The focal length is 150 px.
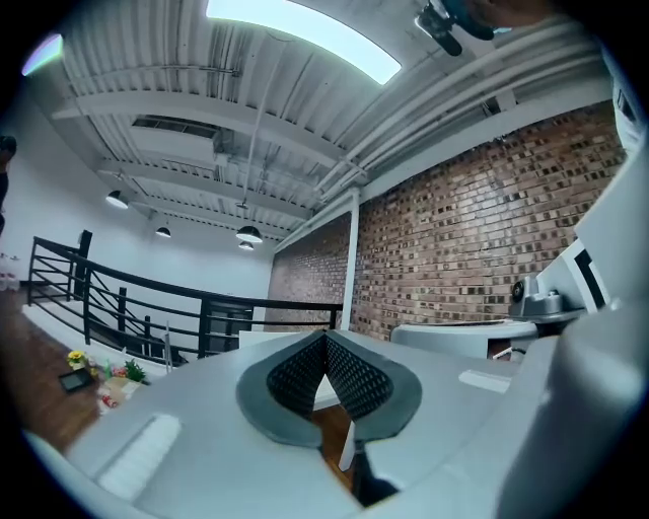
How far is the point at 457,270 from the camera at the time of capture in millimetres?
931

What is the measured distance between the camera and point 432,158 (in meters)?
1.208

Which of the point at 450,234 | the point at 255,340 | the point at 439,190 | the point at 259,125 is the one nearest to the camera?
the point at 255,340

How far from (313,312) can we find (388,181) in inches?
93.81

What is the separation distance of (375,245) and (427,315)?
942mm

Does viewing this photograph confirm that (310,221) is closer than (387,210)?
No

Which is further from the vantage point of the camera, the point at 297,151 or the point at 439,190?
the point at 297,151

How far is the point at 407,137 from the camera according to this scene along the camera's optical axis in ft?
3.985

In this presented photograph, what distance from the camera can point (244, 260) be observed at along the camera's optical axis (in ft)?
19.098

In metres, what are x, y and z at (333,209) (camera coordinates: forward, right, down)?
(2.774, 0.173, -0.874)

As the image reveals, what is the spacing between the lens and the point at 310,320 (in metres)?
2.690

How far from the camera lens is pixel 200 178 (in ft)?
8.203

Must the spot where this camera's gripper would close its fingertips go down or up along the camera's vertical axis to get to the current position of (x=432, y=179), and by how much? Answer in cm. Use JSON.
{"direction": "up", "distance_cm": 79.1}

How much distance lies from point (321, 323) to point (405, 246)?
127.8 centimetres

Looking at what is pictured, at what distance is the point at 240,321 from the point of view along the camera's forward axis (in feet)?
4.522

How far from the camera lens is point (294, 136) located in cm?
150.8

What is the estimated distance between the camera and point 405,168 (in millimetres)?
1513

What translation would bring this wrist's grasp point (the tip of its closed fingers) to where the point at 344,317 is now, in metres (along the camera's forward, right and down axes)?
(1.588, 0.229, 0.664)

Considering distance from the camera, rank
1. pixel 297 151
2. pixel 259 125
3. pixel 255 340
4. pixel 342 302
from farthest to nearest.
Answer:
pixel 342 302
pixel 297 151
pixel 259 125
pixel 255 340

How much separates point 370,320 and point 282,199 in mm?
3138

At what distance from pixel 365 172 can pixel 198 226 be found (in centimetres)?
632.1

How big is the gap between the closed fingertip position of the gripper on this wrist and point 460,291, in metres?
1.271

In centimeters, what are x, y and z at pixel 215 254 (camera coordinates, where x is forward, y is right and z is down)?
(525.3, -422.0, -4.8)

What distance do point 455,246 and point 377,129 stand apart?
1260 mm

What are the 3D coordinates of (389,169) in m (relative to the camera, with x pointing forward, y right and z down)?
(1.733, 0.851, -1.116)

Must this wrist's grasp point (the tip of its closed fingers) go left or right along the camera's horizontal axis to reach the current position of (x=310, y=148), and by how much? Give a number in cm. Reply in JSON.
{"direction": "left", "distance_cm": 16.2}

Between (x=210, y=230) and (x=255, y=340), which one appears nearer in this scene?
(x=255, y=340)
